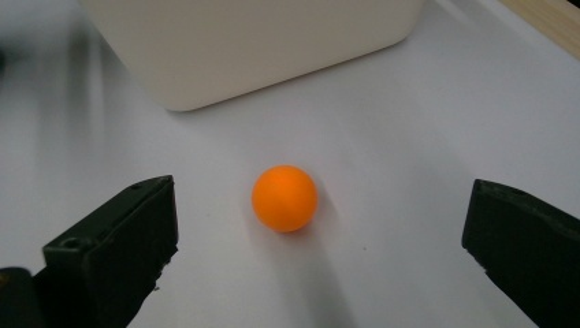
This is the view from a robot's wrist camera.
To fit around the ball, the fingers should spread four centimetres.
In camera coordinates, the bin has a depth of twenty centimetres.
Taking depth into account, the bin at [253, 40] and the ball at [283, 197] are eleven centimetres apart.
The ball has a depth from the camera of seventeen centimetres.
